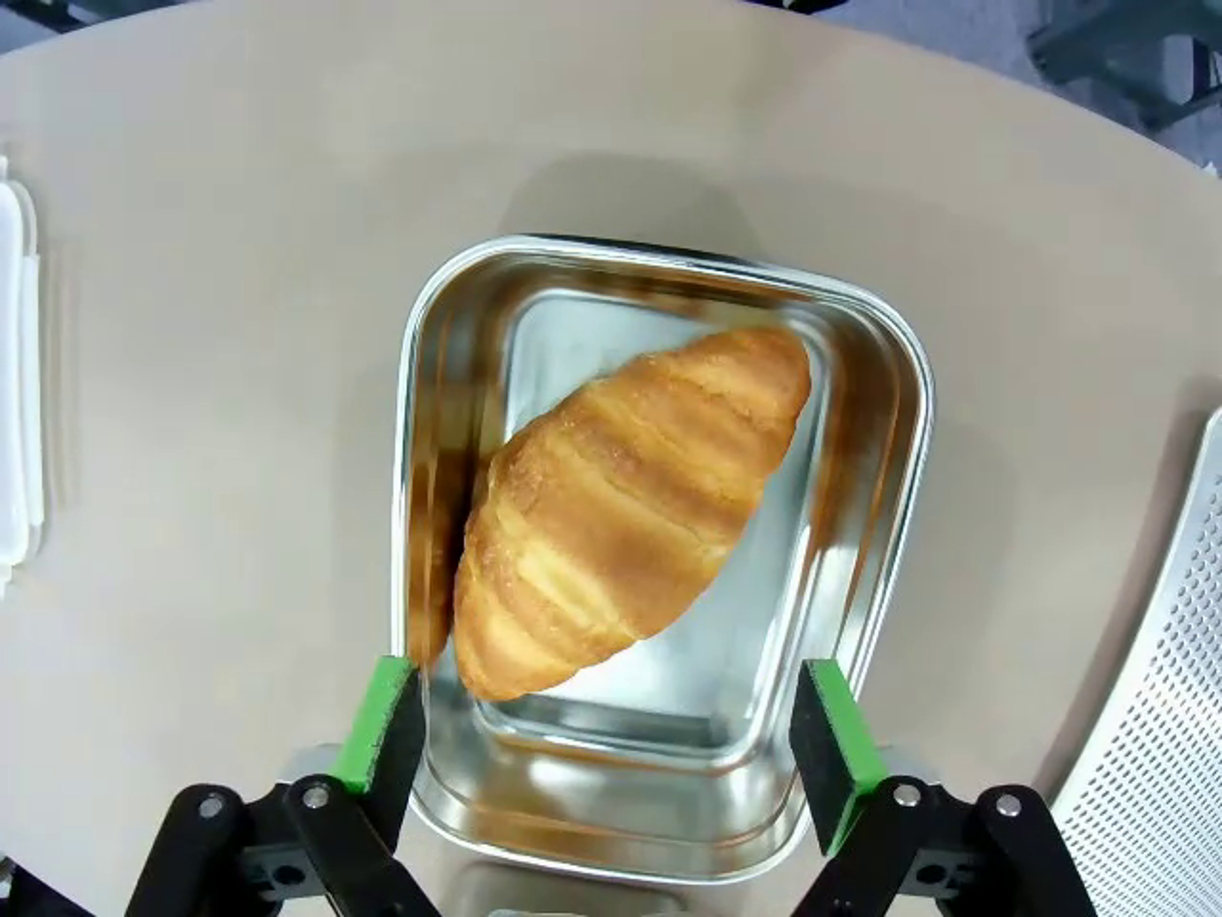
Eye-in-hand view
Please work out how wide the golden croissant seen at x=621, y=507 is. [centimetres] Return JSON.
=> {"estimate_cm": 6.6}
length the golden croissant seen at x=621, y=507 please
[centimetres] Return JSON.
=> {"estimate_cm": 11.2}
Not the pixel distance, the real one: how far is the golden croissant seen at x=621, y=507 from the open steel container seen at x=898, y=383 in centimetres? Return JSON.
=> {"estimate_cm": 7.6}
